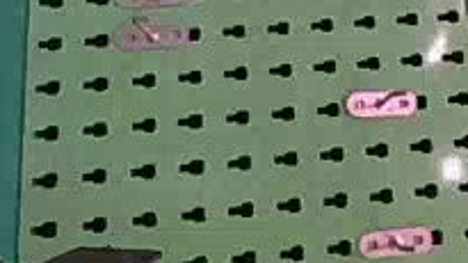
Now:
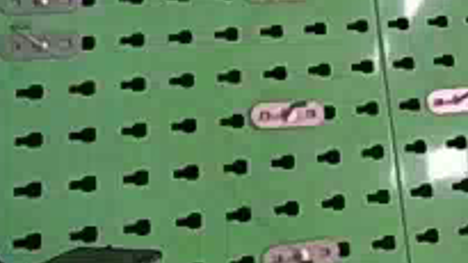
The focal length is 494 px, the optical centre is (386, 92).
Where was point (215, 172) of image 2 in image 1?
[313, 159]
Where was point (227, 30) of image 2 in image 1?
[322, 21]
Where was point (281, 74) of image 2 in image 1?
[375, 64]
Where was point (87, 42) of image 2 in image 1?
[194, 33]
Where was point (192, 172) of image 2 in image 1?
[292, 159]
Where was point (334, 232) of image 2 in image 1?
[427, 220]
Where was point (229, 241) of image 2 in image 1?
[327, 225]
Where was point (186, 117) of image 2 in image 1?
[285, 106]
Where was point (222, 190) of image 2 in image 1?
[320, 177]
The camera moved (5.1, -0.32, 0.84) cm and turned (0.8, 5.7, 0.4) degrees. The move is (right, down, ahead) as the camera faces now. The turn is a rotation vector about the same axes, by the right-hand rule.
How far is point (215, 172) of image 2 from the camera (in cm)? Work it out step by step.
Match in image 1: (313, 159)
Lens distortion: small
With the camera's turn undone = (313, 159) rotated by (-0.8, -5.7, -0.4) degrees = (262, 168)
Disparity in x = 262 - 215 = 47 px
Pixels from centre = 262 - 386 = -124 px
Depth = (focal length × move right - pixels from centre × move ahead) / disparity = (494 × 5.1 - (-124) × 0.84) / 47 = (2519.4 - (-104.16)) / 47 = 2623.56 / 47 = 55.8 cm
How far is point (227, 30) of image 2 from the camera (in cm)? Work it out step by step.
Match in image 1: (322, 21)
Lens distortion: small
With the camera's turn undone = (322, 21) rotated by (-0.8, -5.7, -0.4) degrees = (271, 27)
Disparity in x = 271 - 227 = 44 px
Pixels from centre = 271 - 386 = -115 px
Depth = (focal length × move right - pixels from centre × move ahead) / disparity = (494 × 5.1 - (-115) × 0.84) / 44 = (2519.4 - (-96.6)) / 44 = 2616 / 44 = 59.5 cm
